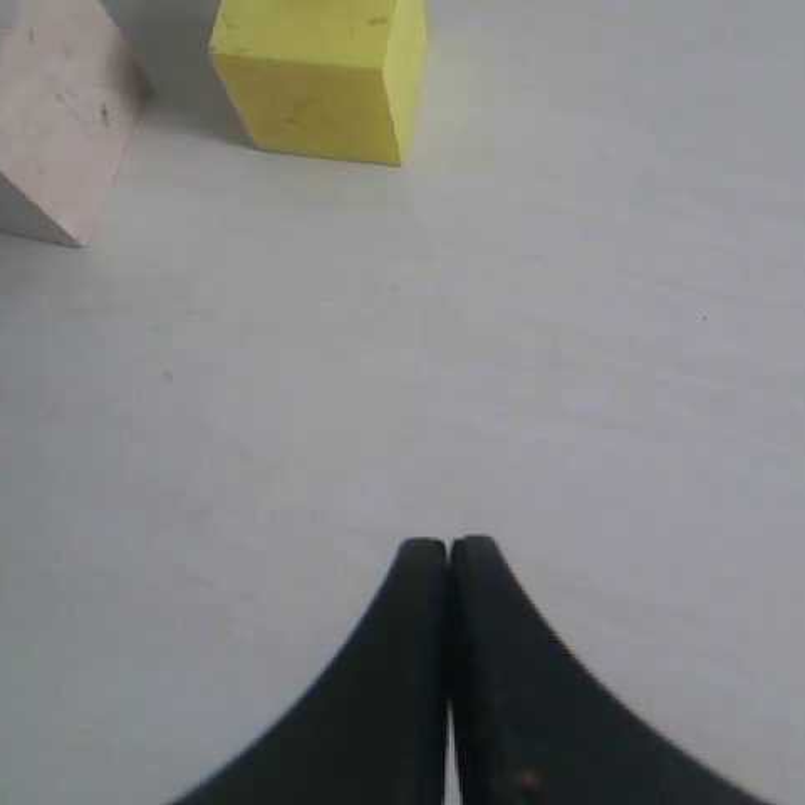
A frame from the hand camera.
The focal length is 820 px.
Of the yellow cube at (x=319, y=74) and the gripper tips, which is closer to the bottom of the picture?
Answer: the gripper tips
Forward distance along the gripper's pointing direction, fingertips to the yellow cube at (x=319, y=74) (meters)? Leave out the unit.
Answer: 0.196
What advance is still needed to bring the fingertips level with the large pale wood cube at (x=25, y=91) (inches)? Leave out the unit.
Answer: 7.4
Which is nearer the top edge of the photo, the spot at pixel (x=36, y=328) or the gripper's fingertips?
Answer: the spot at pixel (x=36, y=328)
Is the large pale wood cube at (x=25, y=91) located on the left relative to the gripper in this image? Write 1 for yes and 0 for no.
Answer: 1
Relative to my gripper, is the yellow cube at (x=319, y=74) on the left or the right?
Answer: left
